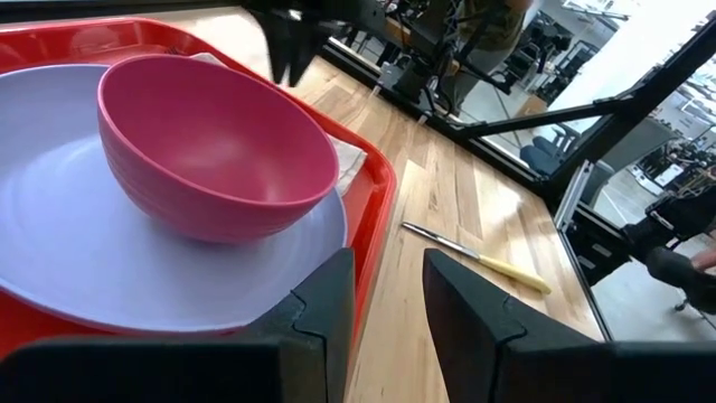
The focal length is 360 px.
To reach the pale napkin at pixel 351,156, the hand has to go left.
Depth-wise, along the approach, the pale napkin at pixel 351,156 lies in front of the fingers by 36 centimeters.
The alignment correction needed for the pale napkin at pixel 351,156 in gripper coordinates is 2 centimeters to the left and 4 centimeters down.
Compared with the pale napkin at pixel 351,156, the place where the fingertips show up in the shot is lower.
